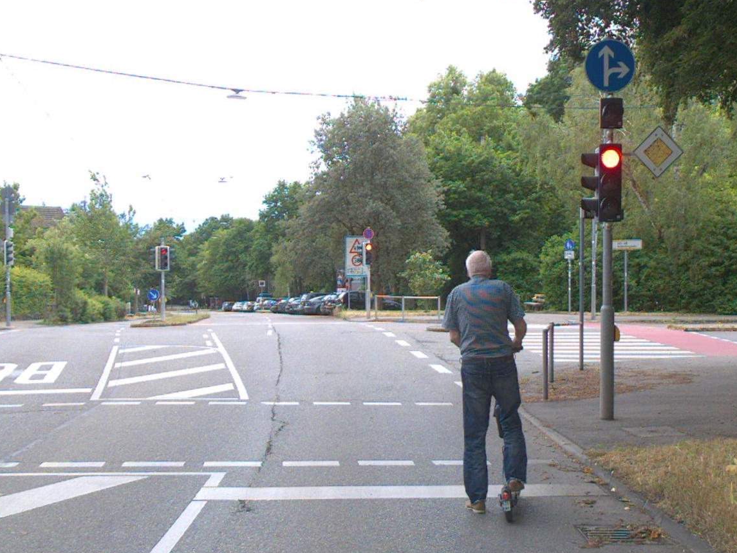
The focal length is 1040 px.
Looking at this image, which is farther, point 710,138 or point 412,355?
point 710,138

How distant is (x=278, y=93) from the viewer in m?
28.3

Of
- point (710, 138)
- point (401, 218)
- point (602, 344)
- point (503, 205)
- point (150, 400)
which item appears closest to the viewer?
point (150, 400)

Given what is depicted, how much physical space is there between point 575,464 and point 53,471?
4592mm

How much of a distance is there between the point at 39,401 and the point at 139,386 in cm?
199

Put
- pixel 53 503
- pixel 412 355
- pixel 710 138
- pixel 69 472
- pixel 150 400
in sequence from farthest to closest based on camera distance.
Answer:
pixel 710 138 > pixel 412 355 > pixel 150 400 > pixel 69 472 > pixel 53 503

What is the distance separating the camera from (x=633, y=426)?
1117cm

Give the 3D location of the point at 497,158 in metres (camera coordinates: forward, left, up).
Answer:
(61.45, -7.64, 6.68)

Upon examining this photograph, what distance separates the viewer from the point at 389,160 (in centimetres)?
5233

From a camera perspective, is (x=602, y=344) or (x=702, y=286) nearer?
(x=602, y=344)

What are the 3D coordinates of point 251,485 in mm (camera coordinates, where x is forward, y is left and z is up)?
(8350, 930, -1593)

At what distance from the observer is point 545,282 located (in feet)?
162

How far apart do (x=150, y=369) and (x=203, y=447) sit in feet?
30.1

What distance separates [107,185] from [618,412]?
54181mm

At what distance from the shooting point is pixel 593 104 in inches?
1877

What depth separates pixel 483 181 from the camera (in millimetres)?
62128

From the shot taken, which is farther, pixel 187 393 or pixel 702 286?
pixel 702 286

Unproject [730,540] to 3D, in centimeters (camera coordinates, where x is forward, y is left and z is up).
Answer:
(591, -210, -146)

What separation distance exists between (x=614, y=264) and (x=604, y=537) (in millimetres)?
37513

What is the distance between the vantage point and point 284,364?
2056 centimetres

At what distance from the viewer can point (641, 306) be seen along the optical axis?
43413 mm

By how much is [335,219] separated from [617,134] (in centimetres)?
1462

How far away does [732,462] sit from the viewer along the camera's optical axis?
24.8ft
